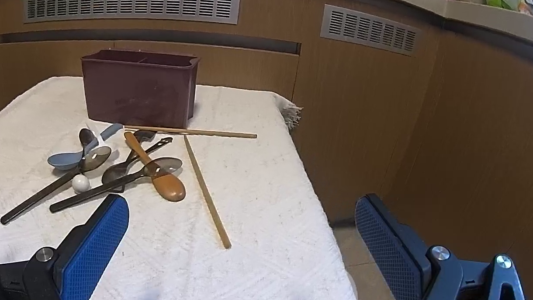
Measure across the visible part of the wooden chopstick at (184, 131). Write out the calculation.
Real size ~ 20.9 cm
Edges: (124, 127), (257, 136)
Size in pixels = sqrt((257 - 124)**2 + (136 - 127)**2) = 133 px
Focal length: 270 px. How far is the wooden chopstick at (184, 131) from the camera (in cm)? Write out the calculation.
Distance = focal length * real size / size in pixels = 270 * 20.9 / 133 = 42.4 cm
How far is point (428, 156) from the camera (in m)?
0.631
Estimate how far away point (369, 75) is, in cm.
62.6
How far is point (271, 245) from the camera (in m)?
0.229
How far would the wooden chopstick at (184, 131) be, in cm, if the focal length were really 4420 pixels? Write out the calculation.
Distance = focal length * real size / size in pixels = 4420 * 20.9 / 133 = 694.6 cm
